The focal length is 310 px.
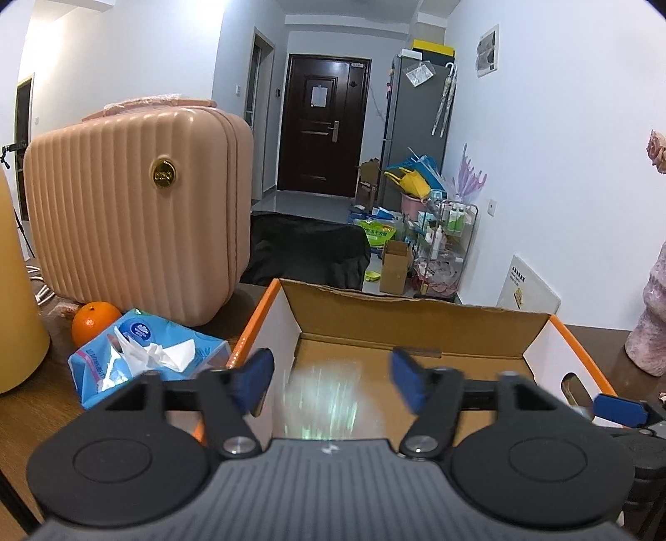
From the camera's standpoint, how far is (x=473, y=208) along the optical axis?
5.600ft

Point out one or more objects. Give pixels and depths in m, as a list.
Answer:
- tissue pack (146, 358): 0.195 m
- orange (94, 323): 0.240 m
- open cardboard box (410, 323): 0.323 m

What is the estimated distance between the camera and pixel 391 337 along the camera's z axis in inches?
13.11

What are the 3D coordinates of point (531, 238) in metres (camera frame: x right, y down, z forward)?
(0.851, -0.167, 1.122)

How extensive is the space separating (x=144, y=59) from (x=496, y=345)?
10.244 feet

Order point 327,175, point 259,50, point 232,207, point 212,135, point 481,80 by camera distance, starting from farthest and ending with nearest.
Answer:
point 327,175 → point 259,50 → point 481,80 → point 232,207 → point 212,135

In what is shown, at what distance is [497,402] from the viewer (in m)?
0.073

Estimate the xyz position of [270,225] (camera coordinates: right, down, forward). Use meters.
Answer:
(-0.230, -0.196, 1.145)

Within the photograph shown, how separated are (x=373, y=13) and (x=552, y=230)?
146.25 inches

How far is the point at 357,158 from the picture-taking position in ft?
13.881

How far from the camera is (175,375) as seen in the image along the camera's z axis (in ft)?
0.636

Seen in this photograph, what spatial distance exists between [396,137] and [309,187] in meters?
2.147

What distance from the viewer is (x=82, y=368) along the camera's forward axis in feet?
0.609

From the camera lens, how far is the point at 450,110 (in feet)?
7.675

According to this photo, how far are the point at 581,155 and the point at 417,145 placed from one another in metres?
1.933

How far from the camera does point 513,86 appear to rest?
4.022ft

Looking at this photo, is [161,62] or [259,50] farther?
[259,50]

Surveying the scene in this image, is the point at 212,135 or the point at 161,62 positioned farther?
the point at 161,62
